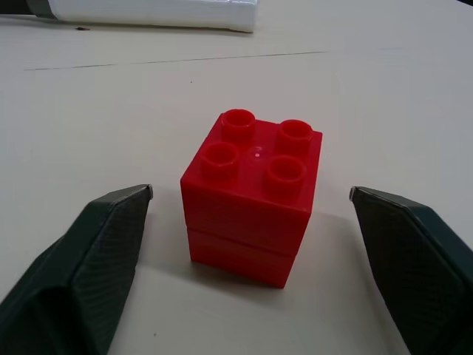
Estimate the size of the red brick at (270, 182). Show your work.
Physical size ≈ 3.2 cm
Edges: (192, 160), (313, 195)
Size in the image = √((313 - 192)² + (195 - 160)²) = 126 px
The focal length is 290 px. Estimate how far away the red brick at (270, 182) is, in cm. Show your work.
Depth = focal length × physical size / size in the image = 290 × 3.2 / 126 = 7.4 cm
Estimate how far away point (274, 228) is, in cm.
7.2
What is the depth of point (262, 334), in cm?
8.0
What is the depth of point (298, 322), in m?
0.08
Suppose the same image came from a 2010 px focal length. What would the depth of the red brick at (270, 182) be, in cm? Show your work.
Depth = focal length × physical size / size in the image = 2010 × 3.2 / 126 = 51.0 cm
